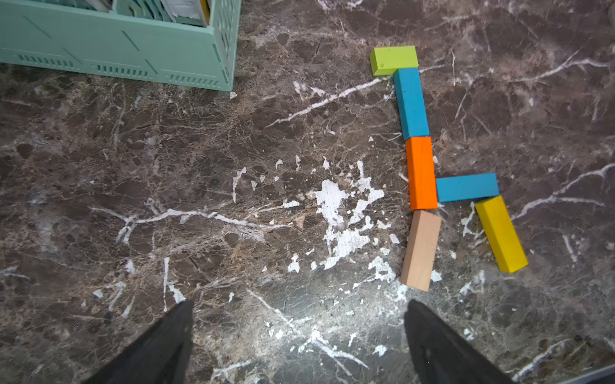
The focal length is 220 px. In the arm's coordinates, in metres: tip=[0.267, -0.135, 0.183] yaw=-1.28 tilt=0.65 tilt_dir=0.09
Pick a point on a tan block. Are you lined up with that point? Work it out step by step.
Tan block: at (423, 235)
Spot straight below the gripper: (278, 260)
Gap right in the image: about 0.180 m
Gap up in the image: about 0.027 m
Image right, in the arm's axes = (cos(yaw), sin(yaw)) = (cos(-1.28), sin(-1.28)) = (0.287, -0.958)
Image up, in the arm's axes = (-sin(yaw), cos(yaw)) = (0.958, 0.287)
Move = gap right * image right + gap up * image up = 0.180 * (0.287, -0.958) + 0.027 * (0.958, 0.287) = (0.078, -0.165) m
Target = tip + move = (0.267, -0.135) + (0.078, -0.165) = (0.345, -0.300) m
Distance to move = sqrt(0.078^2 + (-0.165)^2) = 0.183 m
Lined up (within 0.02 m)? 0.183 >= 0.02, so no
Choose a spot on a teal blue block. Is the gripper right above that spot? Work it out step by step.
Teal blue block: at (468, 187)
Spot straight below the gripper: (278, 260)
Gap right in the image: about 0.250 m
Gap up in the image: about 0.086 m
Image right, in the arm's axes = (cos(yaw), sin(yaw)) = (cos(-1.28), sin(-1.28)) = (0.287, -0.958)
Image up, in the arm's axes = (-sin(yaw), cos(yaw)) = (0.958, 0.287)
Move = gap right * image right + gap up * image up = 0.250 * (0.287, -0.958) + 0.086 * (0.958, 0.287) = (0.154, -0.215) m
Target = tip + move = (0.267, -0.135) + (0.154, -0.215) = (0.421, -0.350) m
Distance to move = sqrt(0.154^2 + (-0.215)^2) = 0.264 m
Lined up (within 0.02 m)? 0.264 >= 0.02, so no
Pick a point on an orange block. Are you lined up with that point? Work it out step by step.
Orange block: at (421, 173)
Spot straight below the gripper: (278, 260)
Gap right in the image: about 0.183 m
Gap up in the image: about 0.101 m
Image right, in the arm's axes = (cos(yaw), sin(yaw)) = (cos(-1.28), sin(-1.28)) = (0.287, -0.958)
Image up, in the arm's axes = (-sin(yaw), cos(yaw)) = (0.958, 0.287)
Move = gap right * image right + gap up * image up = 0.183 * (0.287, -0.958) + 0.101 * (0.958, 0.287) = (0.149, -0.146) m
Target = tip + move = (0.267, -0.135) + (0.149, -0.146) = (0.416, -0.281) m
Distance to move = sqrt(0.149^2 + (-0.146)^2) = 0.209 m
Lined up (within 0.02 m)? 0.209 >= 0.02, so no
